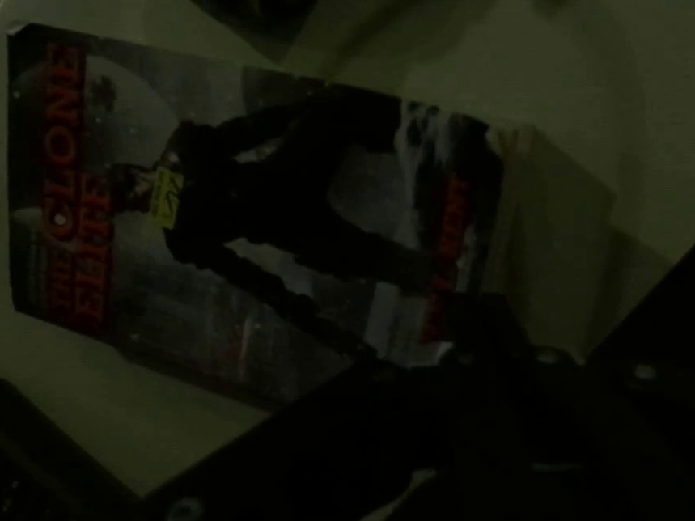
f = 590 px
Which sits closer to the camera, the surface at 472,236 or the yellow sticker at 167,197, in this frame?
The surface at 472,236, by the look of it.
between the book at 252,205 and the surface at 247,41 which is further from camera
The surface at 247,41 is deeper.
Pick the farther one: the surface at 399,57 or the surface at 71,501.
The surface at 71,501 is farther.
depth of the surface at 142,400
The depth is 25.8 centimetres.
